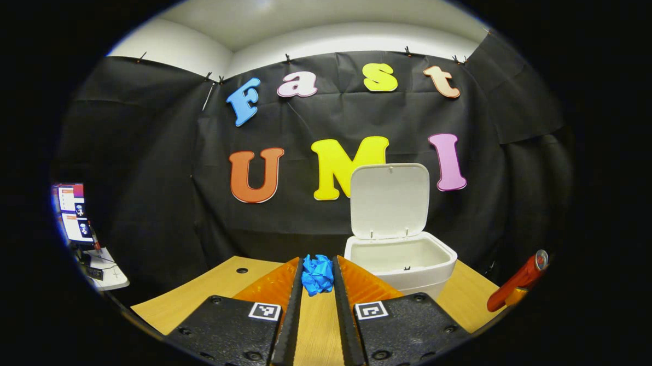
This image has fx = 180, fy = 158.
The camera sees the wooden desktop at x=218, y=283 at a depth of 44 centimetres.
The distance separating the blue crumpled paper at x=318, y=273 and the wooden desktop at x=218, y=283 is roughly 61 centimetres.
Relative to the camera, the blue crumpled paper at x=318, y=273 sits at a depth of 11 centimetres.
In this image, point x=221, y=174 is behind the white garbage bin at x=404, y=261 by roughly 40 centimetres.
Looking through the camera, point x=262, y=245 is about 71 centimetres away.
